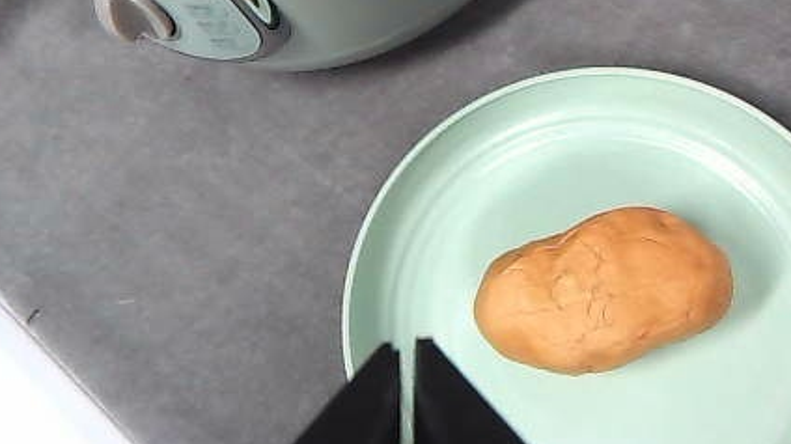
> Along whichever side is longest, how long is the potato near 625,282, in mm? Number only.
87
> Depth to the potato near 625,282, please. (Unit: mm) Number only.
293
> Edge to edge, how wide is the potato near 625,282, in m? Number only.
0.050
